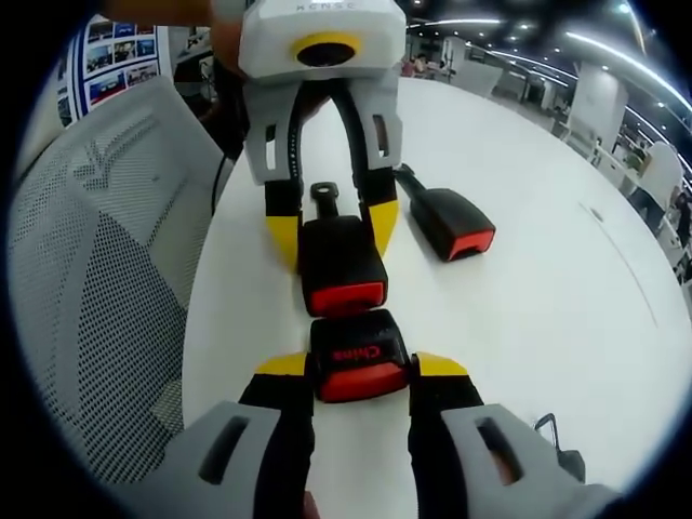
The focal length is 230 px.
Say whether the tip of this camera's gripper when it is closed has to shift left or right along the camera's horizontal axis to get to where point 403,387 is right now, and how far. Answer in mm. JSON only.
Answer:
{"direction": "right", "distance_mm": 24}

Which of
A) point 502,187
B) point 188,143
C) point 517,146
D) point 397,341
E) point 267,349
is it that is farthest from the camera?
point 517,146

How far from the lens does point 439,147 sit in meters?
0.34

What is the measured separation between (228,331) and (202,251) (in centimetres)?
10.2

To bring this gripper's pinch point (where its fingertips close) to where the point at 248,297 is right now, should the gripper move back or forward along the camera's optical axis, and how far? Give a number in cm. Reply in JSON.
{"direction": "forward", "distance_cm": 4.4}

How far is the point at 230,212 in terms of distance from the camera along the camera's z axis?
23.9 cm

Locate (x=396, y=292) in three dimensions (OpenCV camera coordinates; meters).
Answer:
(0.035, 0.026, 0.177)

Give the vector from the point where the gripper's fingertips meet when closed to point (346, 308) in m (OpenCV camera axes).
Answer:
(-0.008, -0.030, 0.021)

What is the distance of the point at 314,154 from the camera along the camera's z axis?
320mm

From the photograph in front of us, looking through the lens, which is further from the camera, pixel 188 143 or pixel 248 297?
pixel 188 143

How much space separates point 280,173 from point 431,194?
0.491ft

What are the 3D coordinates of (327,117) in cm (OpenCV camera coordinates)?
(-5.7, -32.1, 44.4)

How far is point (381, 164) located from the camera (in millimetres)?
136

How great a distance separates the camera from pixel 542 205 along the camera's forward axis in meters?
0.26

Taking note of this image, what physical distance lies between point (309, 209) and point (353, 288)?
0.12 meters

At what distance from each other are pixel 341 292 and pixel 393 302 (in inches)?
1.99

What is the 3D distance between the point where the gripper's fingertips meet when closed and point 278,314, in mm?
73

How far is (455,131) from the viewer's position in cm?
40.5

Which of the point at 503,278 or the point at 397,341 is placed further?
the point at 503,278

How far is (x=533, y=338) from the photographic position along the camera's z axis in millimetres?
144

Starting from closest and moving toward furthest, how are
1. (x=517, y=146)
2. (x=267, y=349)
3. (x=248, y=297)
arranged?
(x=267, y=349), (x=248, y=297), (x=517, y=146)

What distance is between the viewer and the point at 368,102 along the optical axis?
11.1 cm

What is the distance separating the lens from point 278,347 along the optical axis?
0.473 ft

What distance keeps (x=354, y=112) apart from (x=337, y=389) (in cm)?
15.4

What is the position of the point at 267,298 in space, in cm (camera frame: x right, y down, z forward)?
(-6.7, 3.1, 17.0)

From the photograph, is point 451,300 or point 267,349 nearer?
point 267,349

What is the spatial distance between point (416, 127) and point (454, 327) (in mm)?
412
